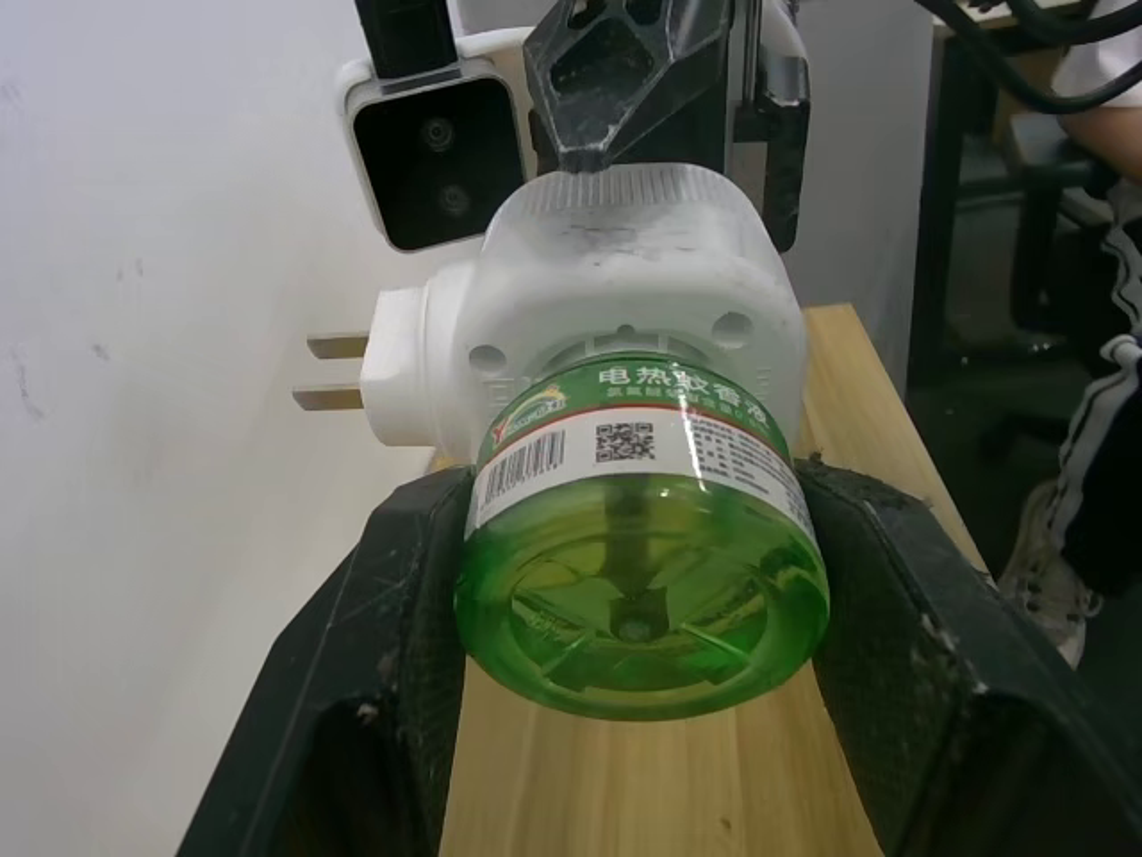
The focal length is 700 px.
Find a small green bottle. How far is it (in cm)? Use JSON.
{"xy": [645, 575], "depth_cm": 8.0}
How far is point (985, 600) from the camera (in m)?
0.064
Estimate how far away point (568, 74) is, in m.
0.089
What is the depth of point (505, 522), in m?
0.078
